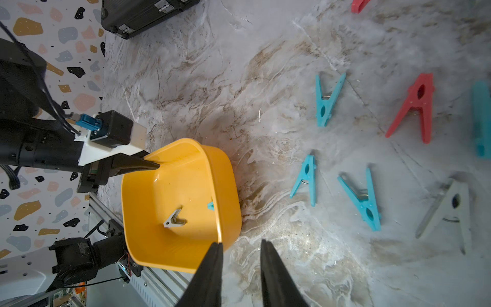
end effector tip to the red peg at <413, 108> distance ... 187 millimetres.
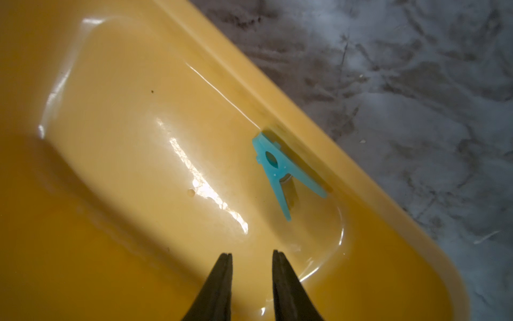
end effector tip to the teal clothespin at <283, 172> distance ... 50 millimetres.
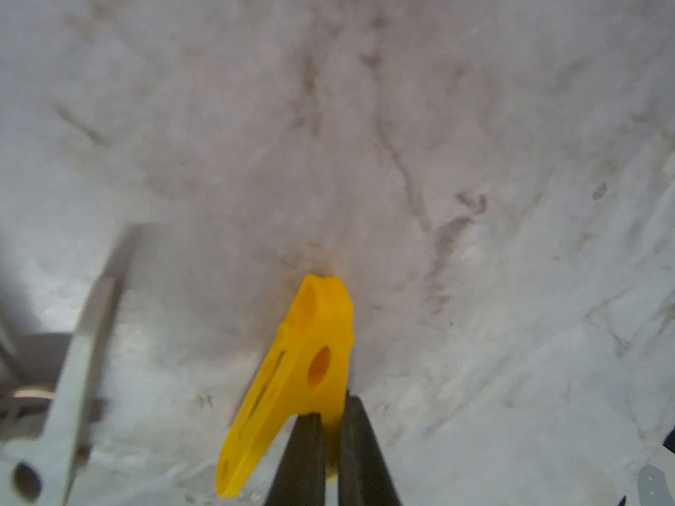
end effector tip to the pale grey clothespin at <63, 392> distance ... 62 millimetres.
